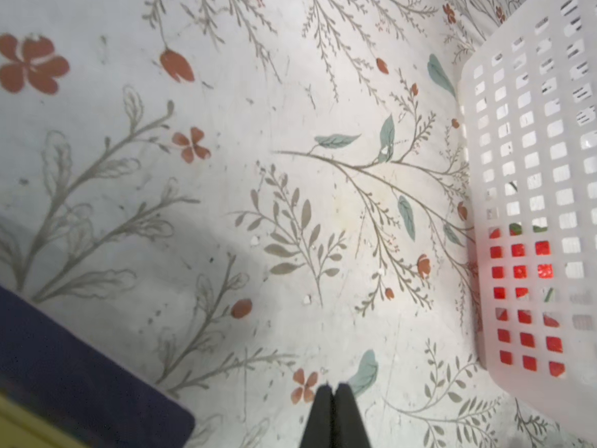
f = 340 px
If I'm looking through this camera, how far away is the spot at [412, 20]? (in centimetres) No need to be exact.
20 centimetres

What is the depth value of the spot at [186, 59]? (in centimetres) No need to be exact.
12 centimetres

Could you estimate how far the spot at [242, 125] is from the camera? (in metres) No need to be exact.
0.13 metres

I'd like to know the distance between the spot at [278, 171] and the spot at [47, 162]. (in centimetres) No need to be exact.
7 centimetres

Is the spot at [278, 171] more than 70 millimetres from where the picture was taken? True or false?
true

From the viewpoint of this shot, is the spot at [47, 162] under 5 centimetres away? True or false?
false

